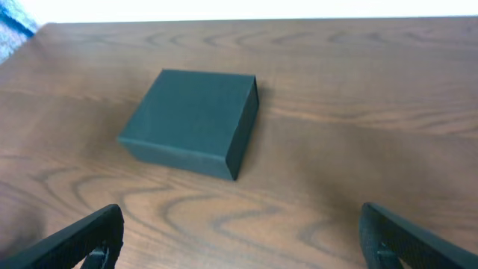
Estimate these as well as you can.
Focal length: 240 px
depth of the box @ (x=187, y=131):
39.2 cm
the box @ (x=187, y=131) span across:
21.3 cm
